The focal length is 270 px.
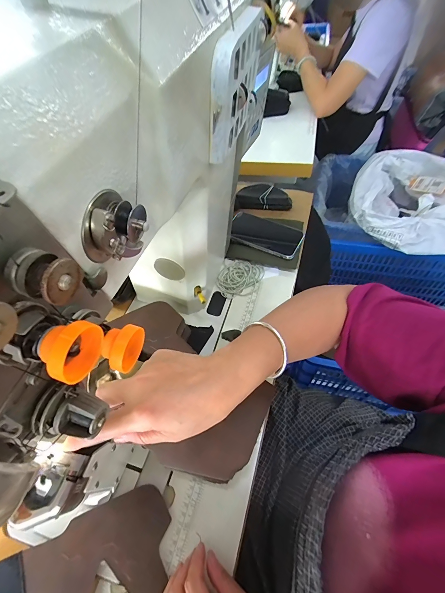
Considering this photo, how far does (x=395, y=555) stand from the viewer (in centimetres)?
20.6

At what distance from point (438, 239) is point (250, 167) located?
0.571 metres

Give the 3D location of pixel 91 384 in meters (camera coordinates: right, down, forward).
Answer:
(-0.155, 0.105, 0.321)

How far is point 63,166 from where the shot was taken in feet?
0.359

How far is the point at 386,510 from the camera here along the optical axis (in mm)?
225

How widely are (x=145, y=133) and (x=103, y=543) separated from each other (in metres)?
0.441

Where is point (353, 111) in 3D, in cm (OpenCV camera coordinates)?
(49.6, -70.1, 102.8)

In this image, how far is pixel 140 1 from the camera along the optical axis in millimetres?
157

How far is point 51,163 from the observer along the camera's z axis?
10.4 centimetres

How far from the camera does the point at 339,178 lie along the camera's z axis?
1.129m

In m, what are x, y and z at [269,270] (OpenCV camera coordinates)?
(0.098, -0.053, 0.564)

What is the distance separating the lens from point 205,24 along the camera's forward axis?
0.593 ft

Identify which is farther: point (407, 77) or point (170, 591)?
point (407, 77)

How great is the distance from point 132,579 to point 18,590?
0.130 m

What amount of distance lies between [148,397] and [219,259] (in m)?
0.392

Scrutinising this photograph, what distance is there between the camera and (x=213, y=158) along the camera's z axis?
0.861ft

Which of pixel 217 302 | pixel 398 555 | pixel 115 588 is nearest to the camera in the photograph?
pixel 398 555

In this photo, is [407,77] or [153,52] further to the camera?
[407,77]

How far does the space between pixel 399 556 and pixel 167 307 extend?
0.376 m

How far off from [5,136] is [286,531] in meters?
0.610

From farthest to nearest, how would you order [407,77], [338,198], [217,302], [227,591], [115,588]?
[407,77] > [338,198] > [217,302] > [115,588] > [227,591]

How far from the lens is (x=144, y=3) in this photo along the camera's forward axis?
159mm

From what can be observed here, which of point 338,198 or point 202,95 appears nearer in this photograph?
point 202,95
